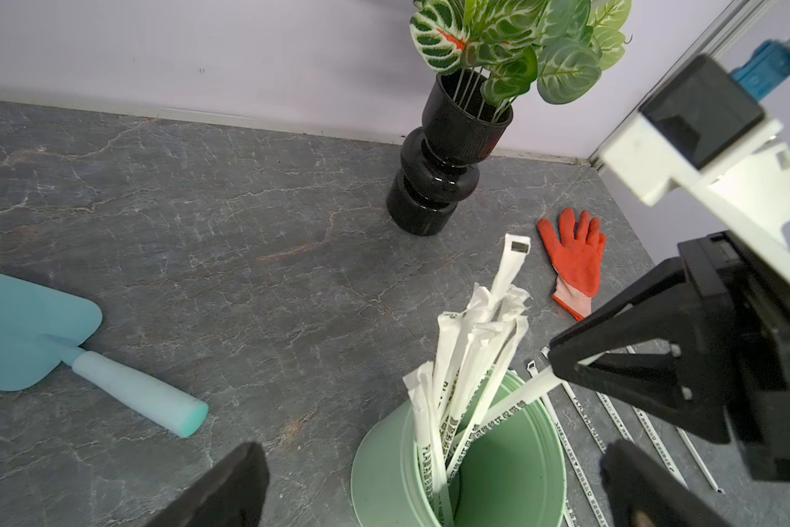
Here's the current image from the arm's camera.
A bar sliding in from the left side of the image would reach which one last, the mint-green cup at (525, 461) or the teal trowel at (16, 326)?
the mint-green cup
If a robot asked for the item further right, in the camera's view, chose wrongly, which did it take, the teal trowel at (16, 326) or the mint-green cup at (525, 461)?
the teal trowel
